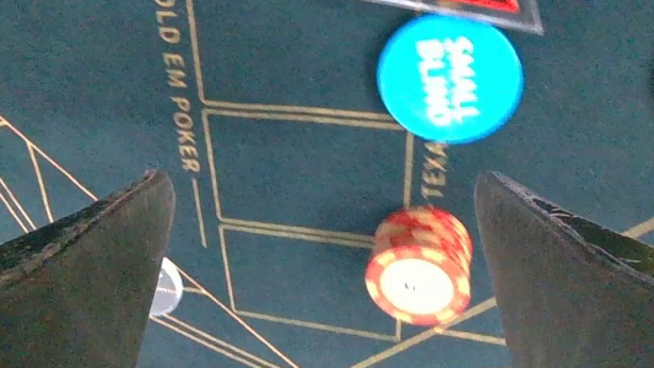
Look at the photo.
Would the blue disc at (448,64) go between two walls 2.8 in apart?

yes

